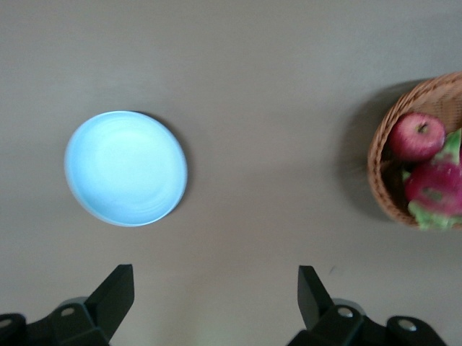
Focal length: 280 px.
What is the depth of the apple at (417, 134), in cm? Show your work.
Real size ~ 7.1 cm
Opposite edges: (417, 112), (417, 161)
Size in the image = 161 - 112 = 49 px
Distance from the camera = focal length * real size / size in the image = 280 * 7.1 / 49 = 40.6 cm
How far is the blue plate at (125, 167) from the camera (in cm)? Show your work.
Real size ~ 20.2 cm
Opposite edges: (65, 168), (186, 168)
Size in the image = 186 - 65 = 121 px
Distance from the camera = focal length * real size / size in the image = 280 * 20.2 / 121 = 46.7 cm
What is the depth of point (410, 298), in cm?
56.1
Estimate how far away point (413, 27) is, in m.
0.432
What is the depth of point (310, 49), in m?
0.440
